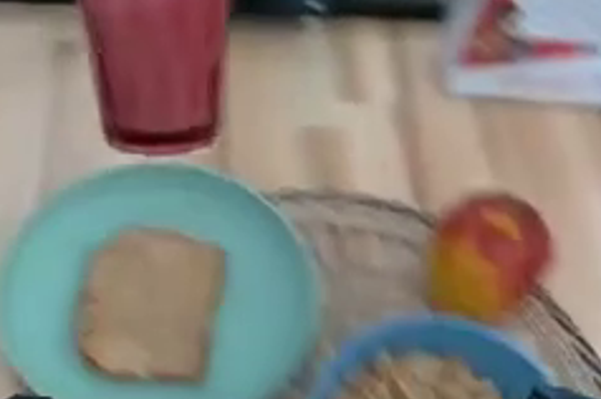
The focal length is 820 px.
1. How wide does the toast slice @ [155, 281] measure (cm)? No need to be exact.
It's about 8 cm across.
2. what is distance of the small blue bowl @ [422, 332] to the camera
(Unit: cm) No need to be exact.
The depth is 47 cm.
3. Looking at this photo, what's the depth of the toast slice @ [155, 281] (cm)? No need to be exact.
About 52 cm.
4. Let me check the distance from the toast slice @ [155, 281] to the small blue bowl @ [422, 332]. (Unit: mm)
Just about 169 mm.
